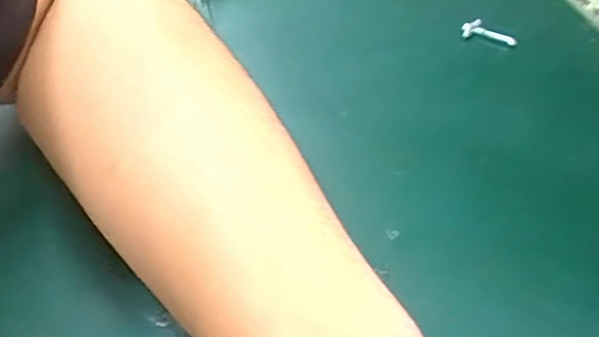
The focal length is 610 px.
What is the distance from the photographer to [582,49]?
1.115ft

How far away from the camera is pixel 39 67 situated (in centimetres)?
23.7

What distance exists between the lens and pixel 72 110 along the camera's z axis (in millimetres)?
224

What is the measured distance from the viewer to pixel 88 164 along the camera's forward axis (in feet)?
0.733

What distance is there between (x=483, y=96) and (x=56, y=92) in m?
0.209

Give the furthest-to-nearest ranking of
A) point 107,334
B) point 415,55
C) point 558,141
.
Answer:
point 415,55
point 558,141
point 107,334

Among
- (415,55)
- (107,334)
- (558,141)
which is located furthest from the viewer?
(415,55)

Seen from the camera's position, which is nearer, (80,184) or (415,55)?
(80,184)

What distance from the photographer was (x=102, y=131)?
8.51 inches

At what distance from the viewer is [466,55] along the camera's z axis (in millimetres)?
343

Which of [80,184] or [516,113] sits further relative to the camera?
[516,113]

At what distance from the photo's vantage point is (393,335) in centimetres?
16.9

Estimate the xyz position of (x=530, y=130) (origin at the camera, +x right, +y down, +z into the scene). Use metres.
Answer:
(0.115, -0.019, 0.305)

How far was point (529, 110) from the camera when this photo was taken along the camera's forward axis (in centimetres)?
31.5

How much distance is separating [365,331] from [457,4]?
267 millimetres

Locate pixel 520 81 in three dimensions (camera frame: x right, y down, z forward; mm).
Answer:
(117, -46, 327)

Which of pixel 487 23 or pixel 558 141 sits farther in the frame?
pixel 487 23

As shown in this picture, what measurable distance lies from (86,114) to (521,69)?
230mm

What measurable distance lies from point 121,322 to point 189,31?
0.119 metres

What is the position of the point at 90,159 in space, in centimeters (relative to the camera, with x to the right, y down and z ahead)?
(-7.6, -0.3, 22.2)

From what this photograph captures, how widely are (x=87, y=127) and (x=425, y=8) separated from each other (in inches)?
9.45

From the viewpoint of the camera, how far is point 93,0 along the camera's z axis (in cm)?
25.0

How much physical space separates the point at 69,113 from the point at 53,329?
0.080 m
